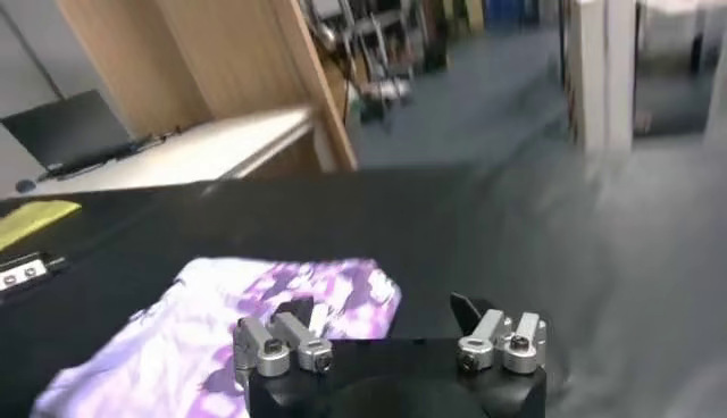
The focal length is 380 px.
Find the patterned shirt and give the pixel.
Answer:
(227, 324)

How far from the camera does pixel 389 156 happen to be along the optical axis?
245.8 centimetres

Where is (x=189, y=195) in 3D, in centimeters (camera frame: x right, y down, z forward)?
(-32.5, -3.7, 68.4)

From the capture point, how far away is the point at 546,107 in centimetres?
217.9

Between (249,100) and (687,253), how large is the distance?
1.66 metres

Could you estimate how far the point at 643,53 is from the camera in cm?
220.5

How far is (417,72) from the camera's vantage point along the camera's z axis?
3.71m

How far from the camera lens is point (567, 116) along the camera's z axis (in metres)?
2.01

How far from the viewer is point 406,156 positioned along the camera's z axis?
7.760ft

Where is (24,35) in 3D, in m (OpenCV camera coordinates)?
(-2.732, -1.440, 2.974)

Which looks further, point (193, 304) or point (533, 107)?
point (533, 107)

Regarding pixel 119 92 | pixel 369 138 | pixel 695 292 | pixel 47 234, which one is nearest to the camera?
pixel 695 292

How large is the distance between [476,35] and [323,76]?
349.9 centimetres

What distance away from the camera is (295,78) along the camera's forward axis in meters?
1.53

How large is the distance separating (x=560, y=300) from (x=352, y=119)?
3.20m

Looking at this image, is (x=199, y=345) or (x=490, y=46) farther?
(x=490, y=46)

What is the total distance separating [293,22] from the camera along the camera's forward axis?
1041mm

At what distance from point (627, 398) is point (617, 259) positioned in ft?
0.33
